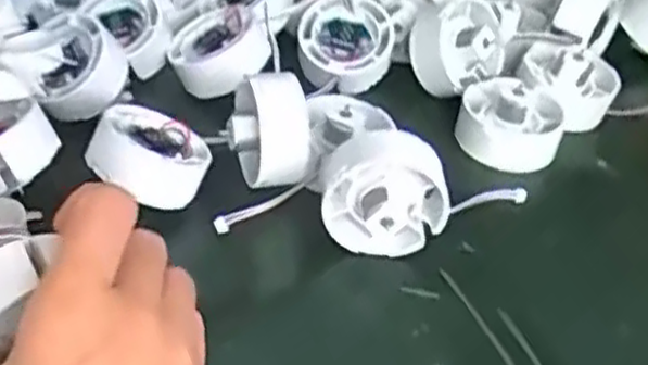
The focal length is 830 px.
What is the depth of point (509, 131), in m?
0.436
